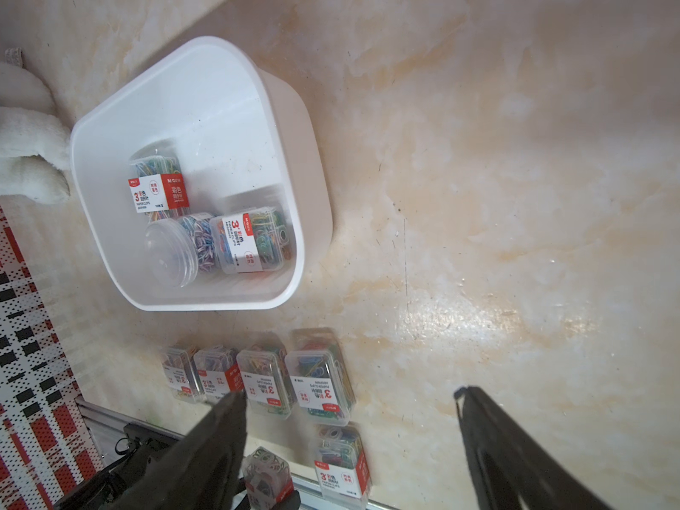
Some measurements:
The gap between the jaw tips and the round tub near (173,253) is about 9.0 in.
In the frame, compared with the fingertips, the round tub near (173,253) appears higher.
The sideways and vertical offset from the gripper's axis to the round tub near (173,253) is 6.2 in to the left and 1.0 in down.
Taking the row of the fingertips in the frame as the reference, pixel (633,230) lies above it.
